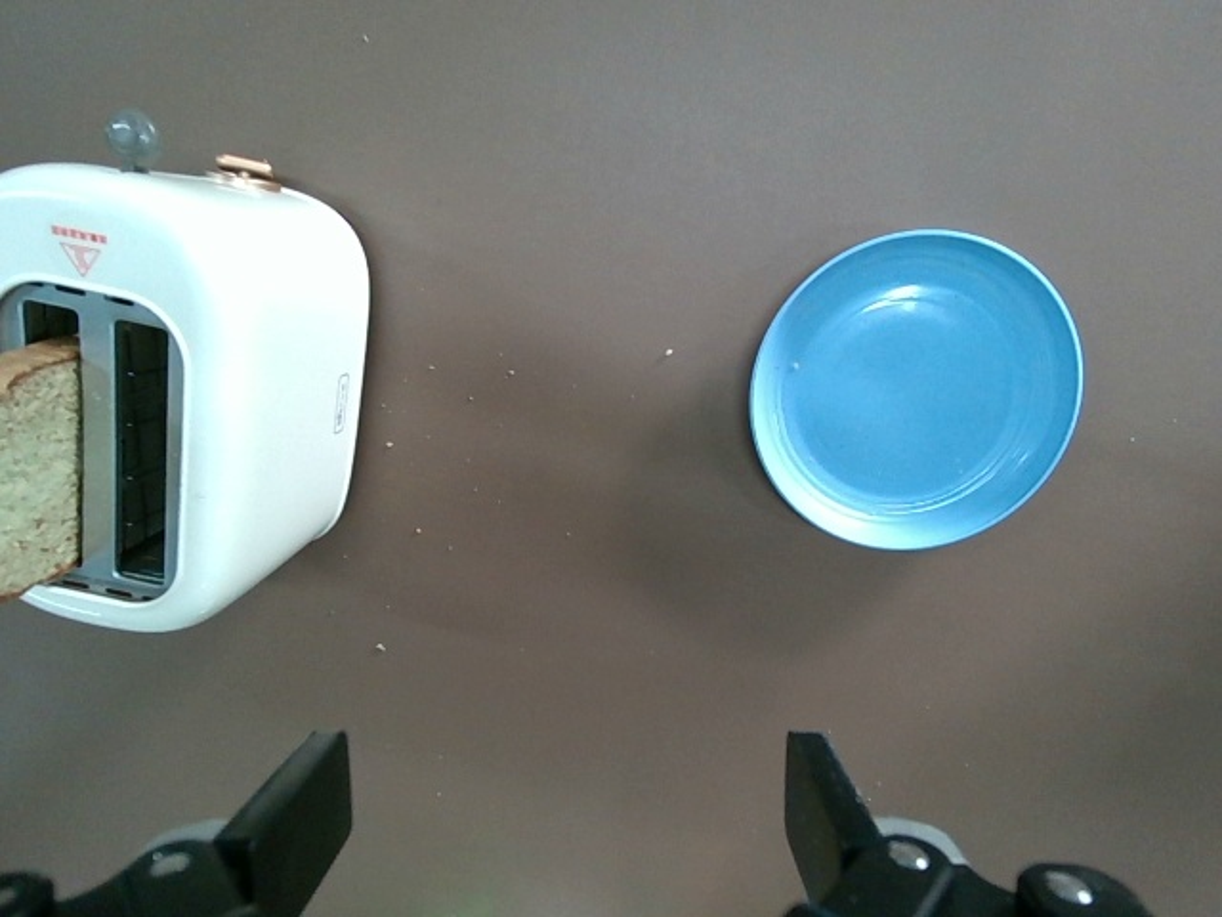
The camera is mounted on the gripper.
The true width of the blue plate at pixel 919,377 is 8 inches.
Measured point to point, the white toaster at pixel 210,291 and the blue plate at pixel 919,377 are 16 inches apart.
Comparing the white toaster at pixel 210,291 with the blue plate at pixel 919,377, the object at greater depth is the blue plate.
